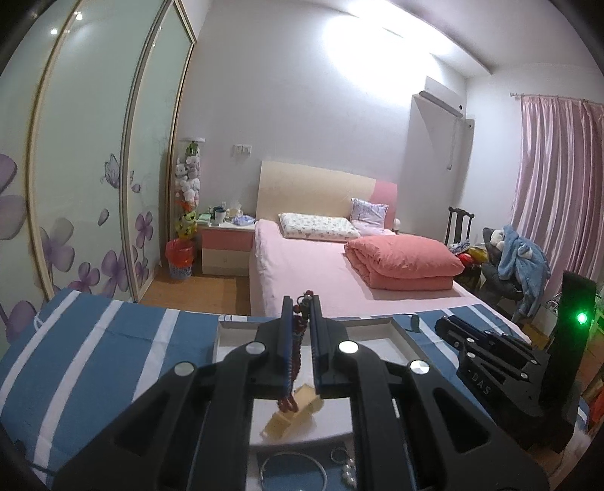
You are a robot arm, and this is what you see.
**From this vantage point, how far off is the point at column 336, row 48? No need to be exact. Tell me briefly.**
Close to 6 feet.

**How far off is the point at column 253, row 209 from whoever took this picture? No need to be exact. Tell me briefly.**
7 feet, roughly.

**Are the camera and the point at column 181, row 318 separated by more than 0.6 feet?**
Yes.

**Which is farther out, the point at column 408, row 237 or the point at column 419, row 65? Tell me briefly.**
Looks like the point at column 419, row 65.

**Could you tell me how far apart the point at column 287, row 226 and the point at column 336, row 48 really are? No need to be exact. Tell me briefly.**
I'd say 6 feet.

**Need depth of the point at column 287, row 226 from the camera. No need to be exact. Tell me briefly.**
It's 6 feet away.

